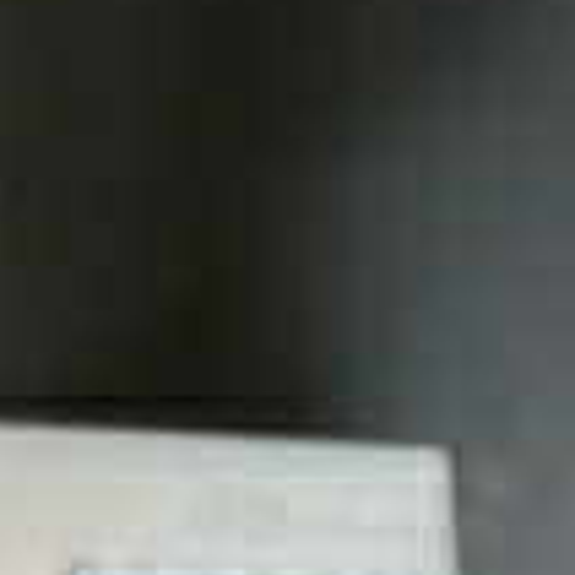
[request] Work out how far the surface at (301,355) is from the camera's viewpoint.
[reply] Around 13.2 cm
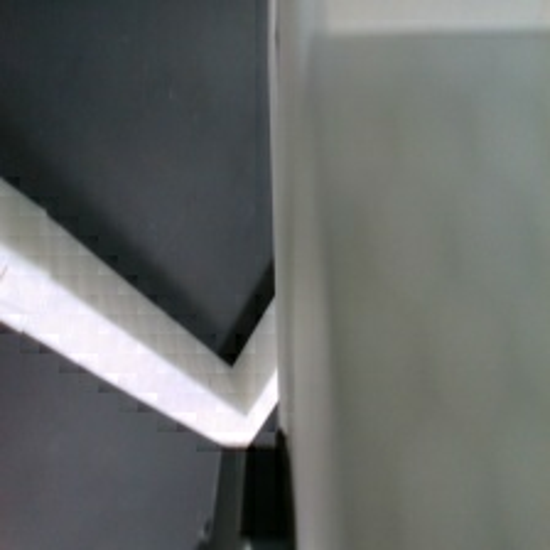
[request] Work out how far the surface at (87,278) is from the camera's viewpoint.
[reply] Around 20.4 cm
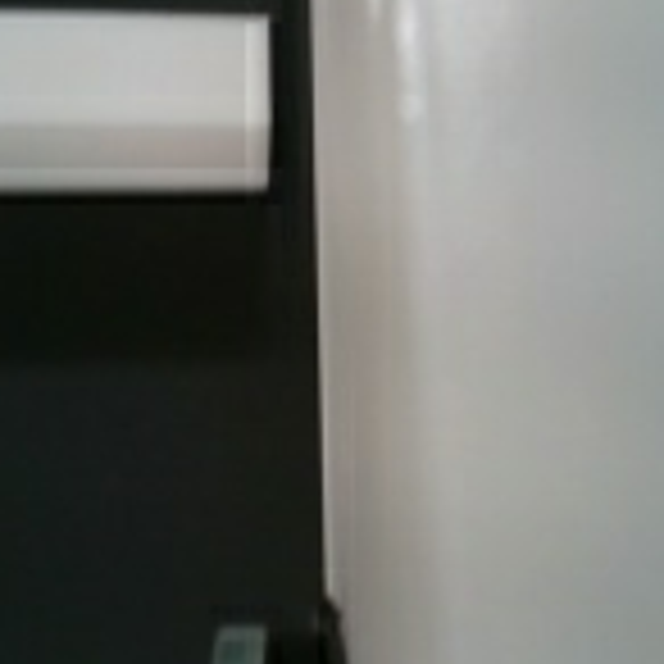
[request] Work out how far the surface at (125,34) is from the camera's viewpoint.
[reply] Around 21.1 cm
